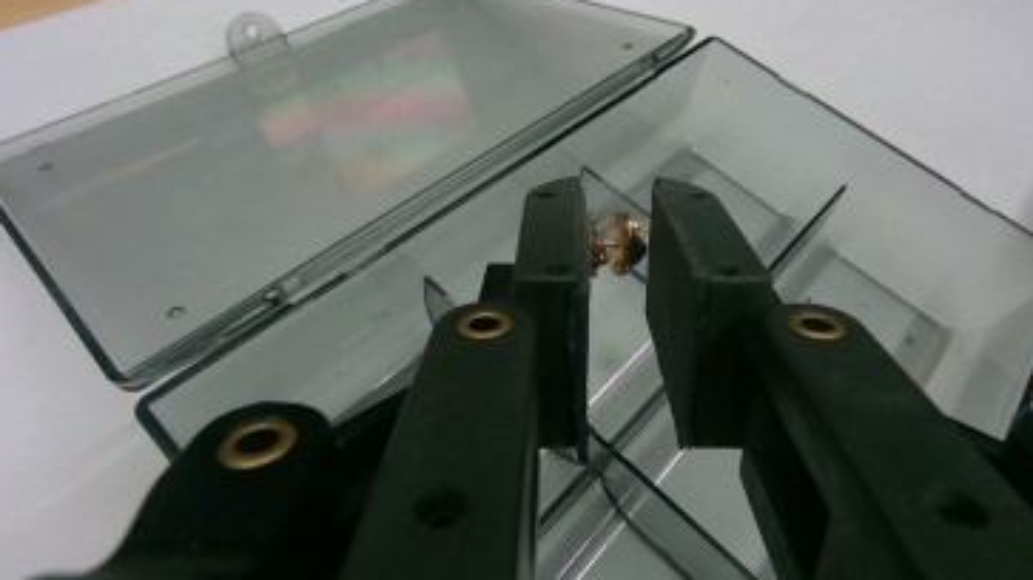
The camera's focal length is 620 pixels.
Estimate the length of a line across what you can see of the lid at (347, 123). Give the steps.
Physical size ≈ 21.9 cm
Opposite edges: (47, 280), (579, 3)
Size in pixels = √((579 - 47)² + (280 - 3)²) = 600 px
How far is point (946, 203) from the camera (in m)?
0.174
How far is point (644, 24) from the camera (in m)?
0.276
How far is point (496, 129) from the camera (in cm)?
22.1
